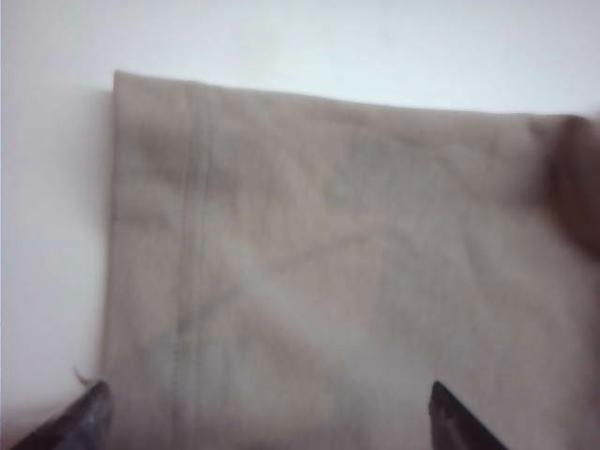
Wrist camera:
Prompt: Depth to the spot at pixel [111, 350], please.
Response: about 12.5 cm

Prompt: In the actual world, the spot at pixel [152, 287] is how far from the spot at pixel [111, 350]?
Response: about 2.1 cm

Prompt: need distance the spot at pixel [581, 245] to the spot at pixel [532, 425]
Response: about 7.7 cm

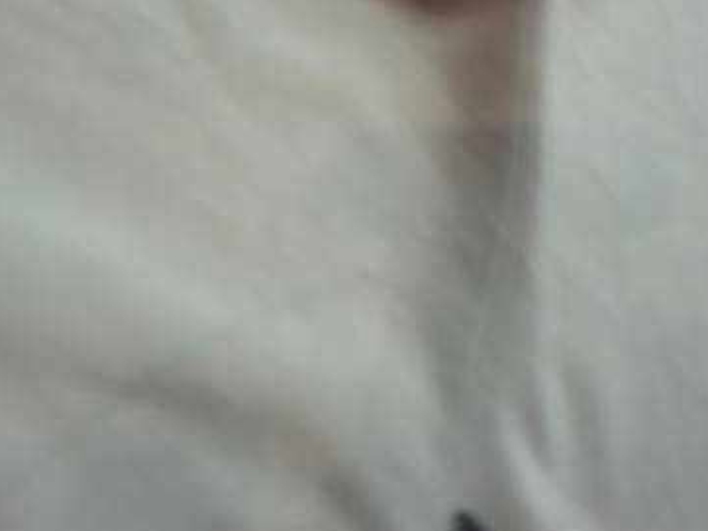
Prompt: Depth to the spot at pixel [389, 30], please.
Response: about 21.2 cm

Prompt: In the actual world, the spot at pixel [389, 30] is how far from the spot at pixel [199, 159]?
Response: about 5.9 cm

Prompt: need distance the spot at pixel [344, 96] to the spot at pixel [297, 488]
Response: about 8.8 cm

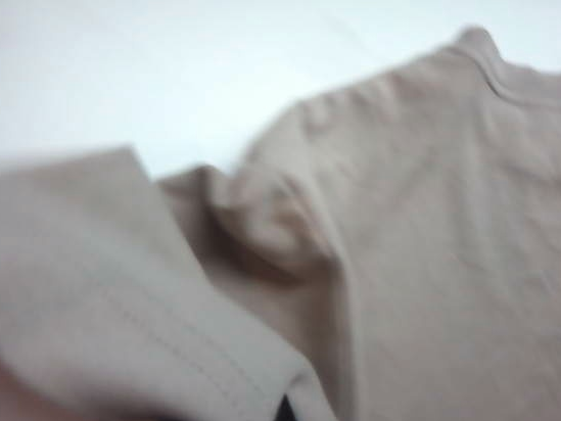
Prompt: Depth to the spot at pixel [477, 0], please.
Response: about 28.6 cm

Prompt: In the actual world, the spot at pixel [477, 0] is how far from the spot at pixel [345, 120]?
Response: about 13.7 cm

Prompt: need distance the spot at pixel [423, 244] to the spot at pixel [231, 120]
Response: about 11.2 cm

